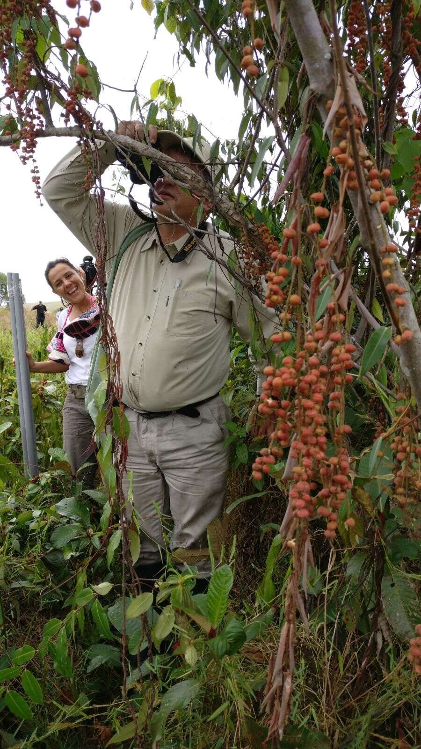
> Which object lies further away from the lens, the beige bucket hat or the khaki cargo pants at (177, 479)?
The khaki cargo pants.
> Which object lies further away from the lens, the smiling woman or the man in khaki clothing?
The smiling woman.
> Which object lies further away from the lens, the beige long-sleeve shirt or the metal pole?
The metal pole.
> Which object lies further away from the lens, the spot at pixel (341, 142) or the spot at pixel (13, 572)?
The spot at pixel (13, 572).
> what depth is the spot at pixel (319, 634) at
A rough figure will do. Don't use digits.
One hundred eighty-nine centimetres.
> How far is the beige long-sleeve shirt at (159, 299) away from the metal pole at (22, 375)? A rough figure will do. Don't use digits.
One hundred centimetres.
> Guess how far the spot at pixel (360, 569) is from the lens. A rough figure will do. Don't use digits.
One hundred seventy-one centimetres.
> Estimate the distance that separates the khaki cargo pants at (177, 479) and the smiling woman at (73, 361). A rough figure will do. Don't use digits.
One hundred fifteen centimetres.
